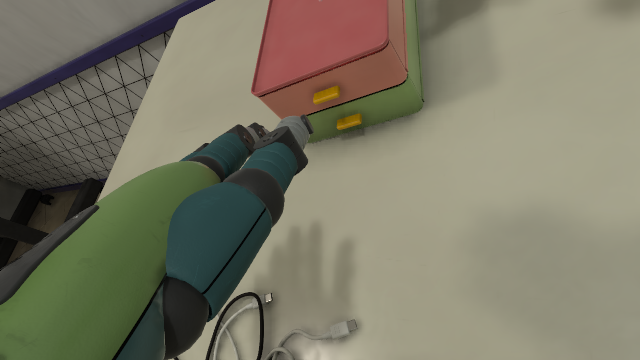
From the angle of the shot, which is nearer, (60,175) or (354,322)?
(354,322)

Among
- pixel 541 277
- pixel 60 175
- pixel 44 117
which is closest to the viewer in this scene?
pixel 541 277

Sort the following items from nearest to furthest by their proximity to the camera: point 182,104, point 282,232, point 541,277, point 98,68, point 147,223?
point 147,223 < point 541,277 < point 282,232 < point 182,104 < point 98,68

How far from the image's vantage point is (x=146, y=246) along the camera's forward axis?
90 millimetres

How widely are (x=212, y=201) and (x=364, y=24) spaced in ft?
0.94

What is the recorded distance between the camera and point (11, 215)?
256.6cm

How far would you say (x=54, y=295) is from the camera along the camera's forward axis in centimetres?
7.2

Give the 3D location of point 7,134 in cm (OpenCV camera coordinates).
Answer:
(-152.1, -22.1, 187.1)

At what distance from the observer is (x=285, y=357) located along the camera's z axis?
13.61 inches

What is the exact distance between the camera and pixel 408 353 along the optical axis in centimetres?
29.3

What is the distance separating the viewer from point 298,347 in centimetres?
34.3

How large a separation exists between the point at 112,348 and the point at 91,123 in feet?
5.93

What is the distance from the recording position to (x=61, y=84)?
136.9 centimetres

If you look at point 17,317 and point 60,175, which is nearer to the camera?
point 17,317

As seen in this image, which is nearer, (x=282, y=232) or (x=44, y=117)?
(x=282, y=232)

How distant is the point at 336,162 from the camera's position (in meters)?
0.42

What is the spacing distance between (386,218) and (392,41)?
157mm

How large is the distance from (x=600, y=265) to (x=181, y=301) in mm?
275

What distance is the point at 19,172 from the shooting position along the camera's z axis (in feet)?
7.83

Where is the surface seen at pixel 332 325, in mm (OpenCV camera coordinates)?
(11, 124, 328)

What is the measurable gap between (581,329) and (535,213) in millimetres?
83

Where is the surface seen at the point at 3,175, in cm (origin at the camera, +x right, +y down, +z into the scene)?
(-206.3, -2.9, 250.5)

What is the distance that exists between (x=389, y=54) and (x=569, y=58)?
6.15 inches
